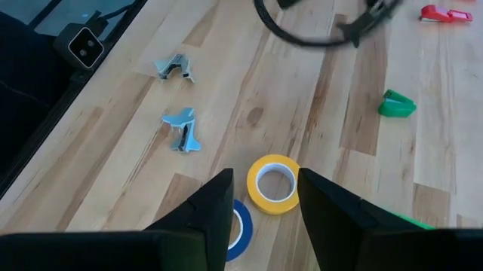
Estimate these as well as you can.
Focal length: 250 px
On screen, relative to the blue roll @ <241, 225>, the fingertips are higher.
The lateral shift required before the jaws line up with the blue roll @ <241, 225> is 1.5 centimeters left.
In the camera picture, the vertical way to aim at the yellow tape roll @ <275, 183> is down.
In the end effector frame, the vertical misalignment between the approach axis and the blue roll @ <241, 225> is 11.5 centimeters down.
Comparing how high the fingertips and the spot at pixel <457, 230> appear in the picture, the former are higher.
